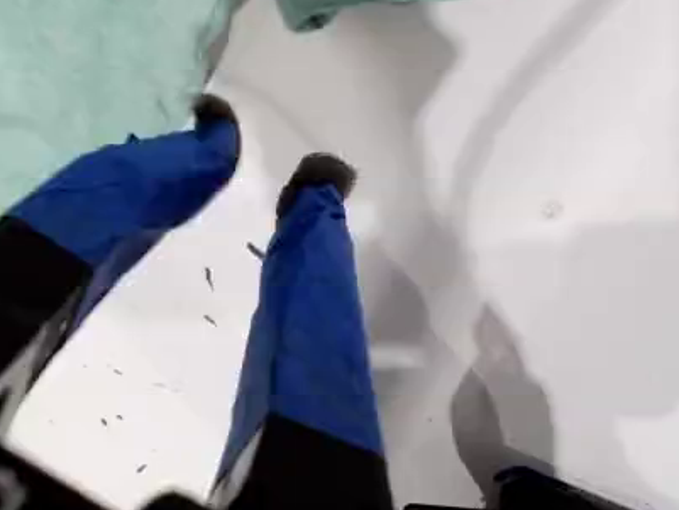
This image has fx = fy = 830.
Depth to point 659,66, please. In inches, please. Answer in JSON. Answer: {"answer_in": 9.5}
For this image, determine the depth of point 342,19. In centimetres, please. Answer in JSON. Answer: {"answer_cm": 25.8}
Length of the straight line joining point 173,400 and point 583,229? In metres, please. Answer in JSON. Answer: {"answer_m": 0.171}
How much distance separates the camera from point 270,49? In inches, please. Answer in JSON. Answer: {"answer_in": 10.5}
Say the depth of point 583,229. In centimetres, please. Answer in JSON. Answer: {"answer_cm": 26.5}
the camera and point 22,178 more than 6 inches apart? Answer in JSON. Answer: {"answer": true}
